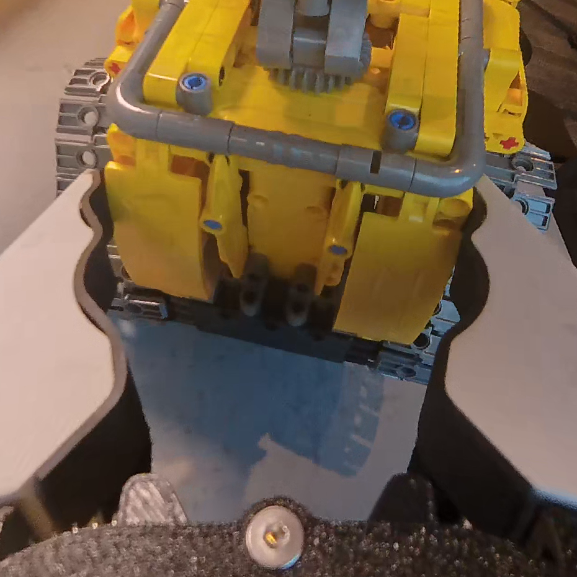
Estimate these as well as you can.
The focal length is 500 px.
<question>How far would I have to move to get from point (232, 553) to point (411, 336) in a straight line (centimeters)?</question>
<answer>10.3</answer>
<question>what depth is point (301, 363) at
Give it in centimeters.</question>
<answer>23.5</answer>
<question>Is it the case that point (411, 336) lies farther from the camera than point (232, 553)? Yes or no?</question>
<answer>Yes.</answer>
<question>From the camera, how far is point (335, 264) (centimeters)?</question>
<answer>13.6</answer>
